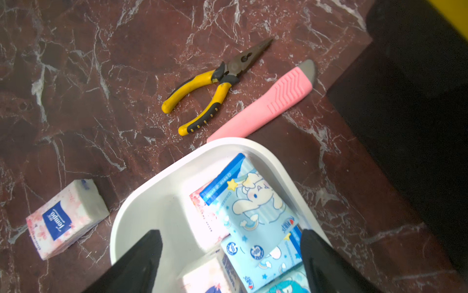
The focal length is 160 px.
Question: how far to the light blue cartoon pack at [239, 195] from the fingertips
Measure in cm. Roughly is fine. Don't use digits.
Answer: five centimetres

